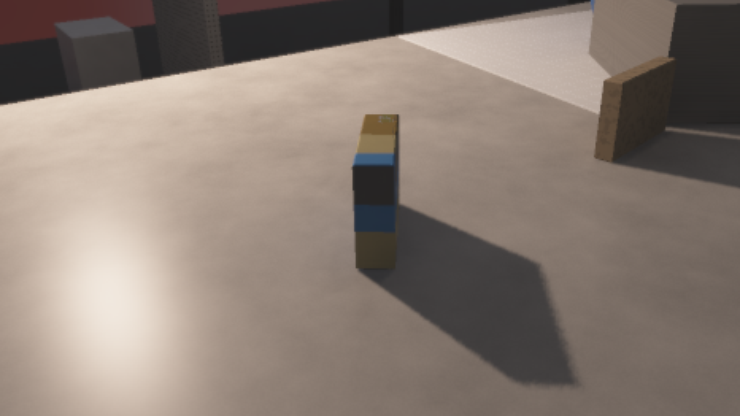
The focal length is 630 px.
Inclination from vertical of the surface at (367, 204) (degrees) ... 0
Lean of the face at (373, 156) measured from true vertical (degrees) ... 90
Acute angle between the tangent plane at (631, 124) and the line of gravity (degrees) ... 0
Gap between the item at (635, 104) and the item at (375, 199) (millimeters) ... 136
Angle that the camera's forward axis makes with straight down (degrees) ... 63
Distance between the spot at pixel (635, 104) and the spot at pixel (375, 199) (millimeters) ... 206
